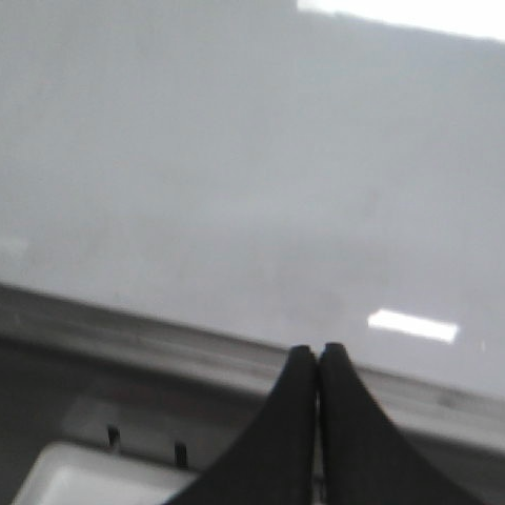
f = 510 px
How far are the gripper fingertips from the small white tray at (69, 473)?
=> around 260mm
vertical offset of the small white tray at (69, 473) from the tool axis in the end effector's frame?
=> down: 164mm
